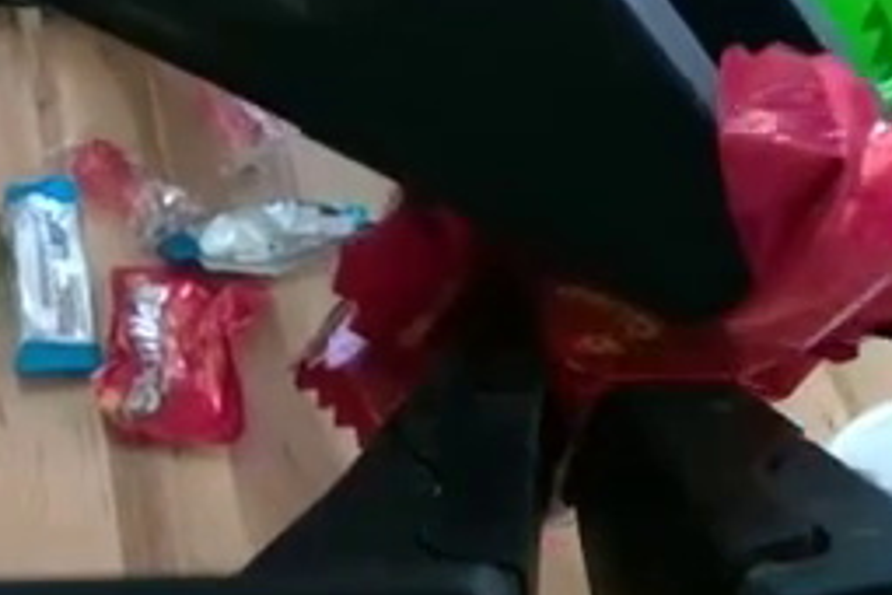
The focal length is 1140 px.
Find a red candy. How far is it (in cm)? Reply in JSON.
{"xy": [173, 404], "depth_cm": 44.0}
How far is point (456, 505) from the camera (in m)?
0.07
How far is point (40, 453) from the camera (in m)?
0.43
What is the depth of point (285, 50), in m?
0.09
